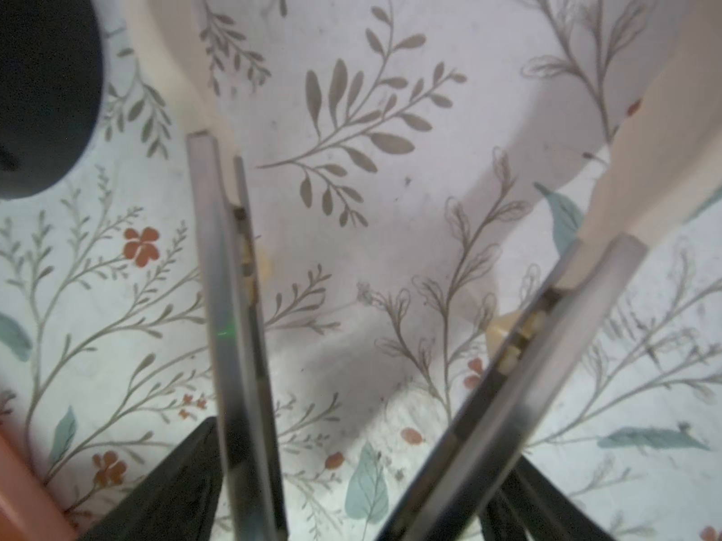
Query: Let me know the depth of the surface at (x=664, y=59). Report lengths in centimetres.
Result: 9.0 centimetres
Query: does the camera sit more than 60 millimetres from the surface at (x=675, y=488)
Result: yes
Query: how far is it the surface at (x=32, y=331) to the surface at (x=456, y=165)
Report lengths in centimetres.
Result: 16.8 centimetres
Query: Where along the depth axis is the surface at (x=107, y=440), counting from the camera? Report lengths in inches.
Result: 4.7 inches
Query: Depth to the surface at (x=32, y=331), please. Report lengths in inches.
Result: 4.4 inches
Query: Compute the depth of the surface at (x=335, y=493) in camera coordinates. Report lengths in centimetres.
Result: 11.9 centimetres
